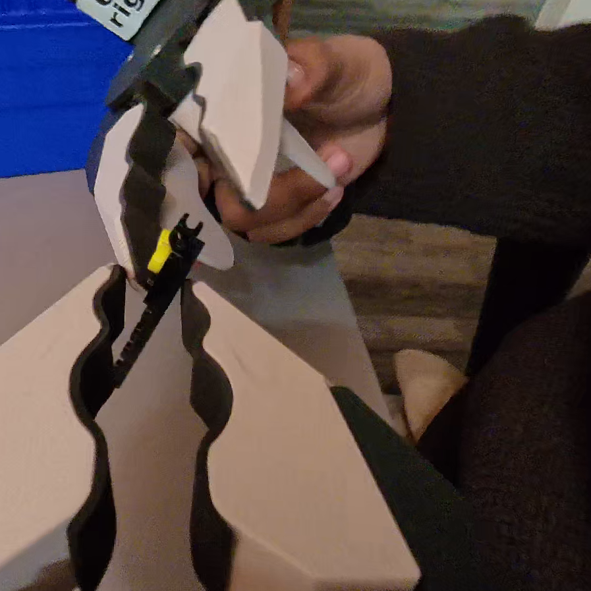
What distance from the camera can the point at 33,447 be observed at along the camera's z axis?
7.3cm

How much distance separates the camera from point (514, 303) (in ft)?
1.418

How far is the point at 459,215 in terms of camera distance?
338 mm

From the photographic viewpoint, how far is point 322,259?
0.354m

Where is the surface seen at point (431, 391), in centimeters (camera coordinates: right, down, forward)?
(7.5, 5.8, 34.3)

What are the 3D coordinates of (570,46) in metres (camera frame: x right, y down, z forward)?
(0.128, -0.122, 0.315)

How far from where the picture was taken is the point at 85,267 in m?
0.299

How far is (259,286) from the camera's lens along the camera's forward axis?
32.2 centimetres

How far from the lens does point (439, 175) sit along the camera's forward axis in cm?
32.0

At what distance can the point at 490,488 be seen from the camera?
0.228 m

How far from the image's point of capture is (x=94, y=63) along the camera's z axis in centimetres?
32.2
